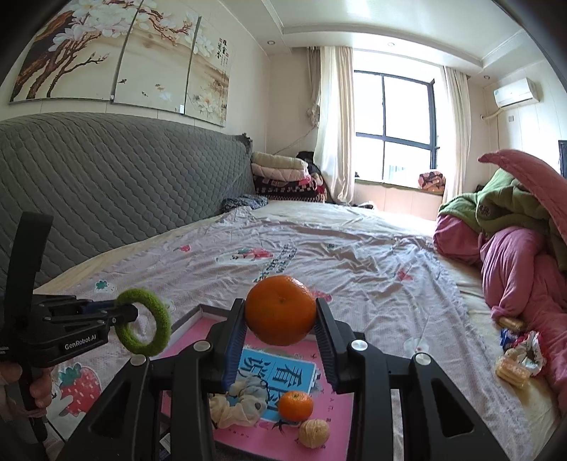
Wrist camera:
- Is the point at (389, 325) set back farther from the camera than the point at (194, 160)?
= No
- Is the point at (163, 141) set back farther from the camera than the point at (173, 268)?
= Yes
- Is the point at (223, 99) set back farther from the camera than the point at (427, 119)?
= No
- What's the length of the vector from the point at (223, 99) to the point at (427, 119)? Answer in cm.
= 314.1
